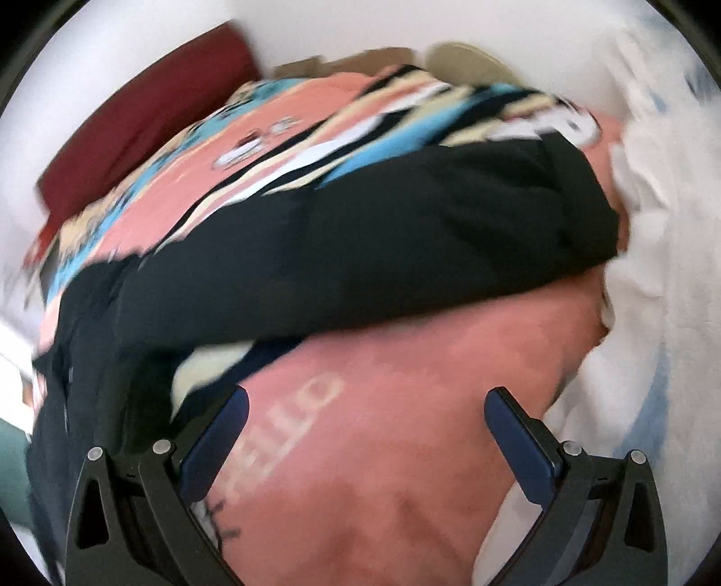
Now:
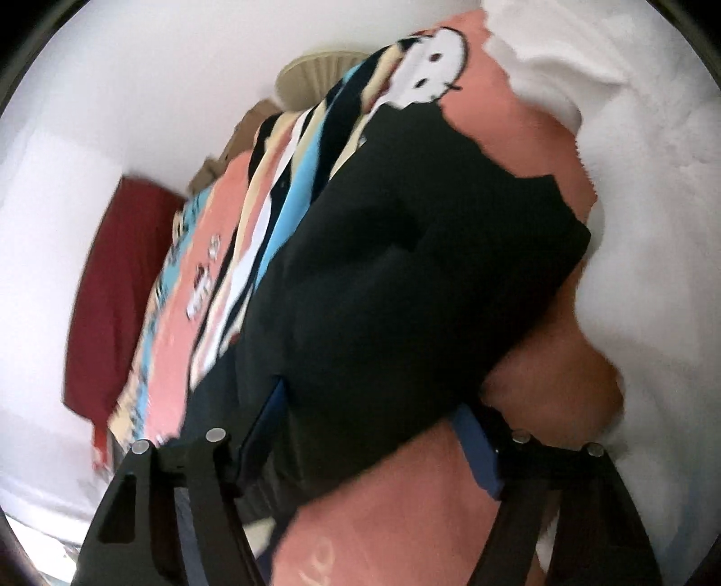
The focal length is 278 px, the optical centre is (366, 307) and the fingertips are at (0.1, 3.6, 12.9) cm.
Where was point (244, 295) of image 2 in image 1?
[312, 167]
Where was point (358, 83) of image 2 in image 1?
[508, 98]
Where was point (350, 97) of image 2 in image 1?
[497, 103]
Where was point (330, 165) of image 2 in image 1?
[450, 132]
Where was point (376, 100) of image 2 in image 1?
[515, 118]
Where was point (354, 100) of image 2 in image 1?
[497, 106]
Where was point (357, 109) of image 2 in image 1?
[494, 111]
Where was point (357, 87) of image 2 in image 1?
[505, 100]
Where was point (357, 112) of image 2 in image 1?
[492, 113]
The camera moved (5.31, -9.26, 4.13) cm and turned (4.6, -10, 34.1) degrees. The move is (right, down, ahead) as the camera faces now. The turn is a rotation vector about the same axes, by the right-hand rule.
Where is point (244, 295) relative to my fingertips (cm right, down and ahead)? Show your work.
In image 1: (312, 167)
Lens distortion: too large to triangulate
Estimated depth ≈ 33.6 cm
Right of the camera ≈ -16.0 cm
Down from the camera ≈ -1.6 cm
Offset = (right, down, depth) − fingertips = (-16.0, -1.6, 33.6) − (0.1, 3.6, 12.9) = (-16.1, -5.2, 20.7) cm
Between the fingers? no
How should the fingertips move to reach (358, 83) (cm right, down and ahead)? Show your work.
In image 1: (508, 98)
Lens distortion: noticeable, but triangulation still works here
Without the rotation = (508, 98) rotated by (-4.6, 10, -34.1) degrees = (418, 62)
Shift in x = 418 − 358 = 60 px
Pixels from centre = 418 − 366 = 52 px
Depth = (focal length × move right − pixels from centre × move ahead) / shift = (278 × 5.31 − 52 × 4.13) / 60 = (1476.18 − 214.76) / 60 = 1261.42 / 60 = 21.0 cm
Right of the camera ≈ -0.8 cm
Down from the camera ≈ -22.4 cm
Offset = (right, down, depth) − fingertips = (-0.8, -22.4, 21.0) − (0.1, 3.6, 12.9) = (-0.9, -26.0, 8.1) cm
Between the fingers? no
